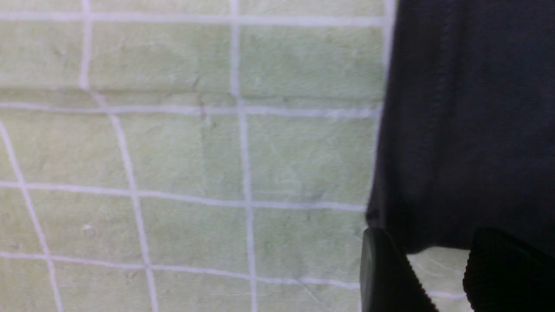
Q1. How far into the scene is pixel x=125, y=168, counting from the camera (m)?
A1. Approximately 0.156 m

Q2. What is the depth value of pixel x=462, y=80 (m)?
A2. Approximately 0.125 m

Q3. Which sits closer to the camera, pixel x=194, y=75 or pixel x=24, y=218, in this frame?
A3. Pixel x=194, y=75

